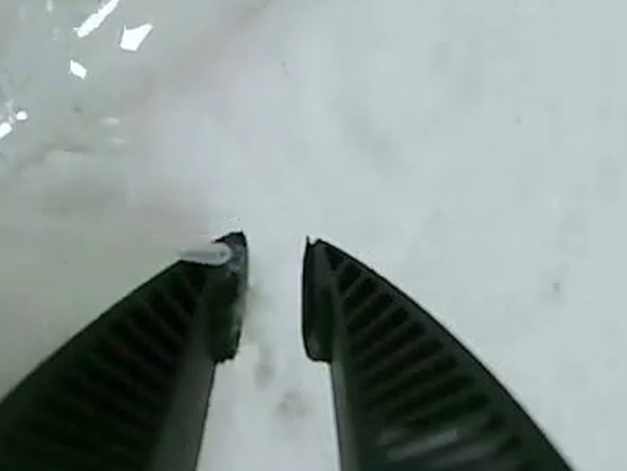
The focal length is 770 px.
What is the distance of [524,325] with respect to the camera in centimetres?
17.1

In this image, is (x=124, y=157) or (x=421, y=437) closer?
(x=421, y=437)

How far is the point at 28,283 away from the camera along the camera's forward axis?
0.153 metres

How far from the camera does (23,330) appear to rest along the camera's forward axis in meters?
0.152

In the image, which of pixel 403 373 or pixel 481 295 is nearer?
pixel 403 373

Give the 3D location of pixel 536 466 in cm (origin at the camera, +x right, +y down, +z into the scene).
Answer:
(2.5, 2.6, 8.9)

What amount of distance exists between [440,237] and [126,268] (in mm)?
67

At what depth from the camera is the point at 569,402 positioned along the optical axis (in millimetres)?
171

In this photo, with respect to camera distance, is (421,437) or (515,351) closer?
(421,437)

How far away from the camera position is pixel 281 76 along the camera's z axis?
0.553 ft

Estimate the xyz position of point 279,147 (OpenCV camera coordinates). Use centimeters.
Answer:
(-0.7, -1.9, 16.6)

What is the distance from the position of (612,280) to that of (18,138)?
5.18 inches

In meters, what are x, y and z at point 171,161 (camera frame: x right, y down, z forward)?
(-0.030, -0.016, 0.161)

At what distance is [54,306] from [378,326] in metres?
0.072

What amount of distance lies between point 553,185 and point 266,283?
69 millimetres

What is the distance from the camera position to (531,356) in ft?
0.560

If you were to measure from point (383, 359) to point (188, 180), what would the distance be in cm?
7.0

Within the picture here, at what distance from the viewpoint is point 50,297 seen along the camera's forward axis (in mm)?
154

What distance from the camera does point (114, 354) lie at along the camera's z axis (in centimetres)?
10.7

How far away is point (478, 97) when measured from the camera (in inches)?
6.94

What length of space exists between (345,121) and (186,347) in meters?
0.075
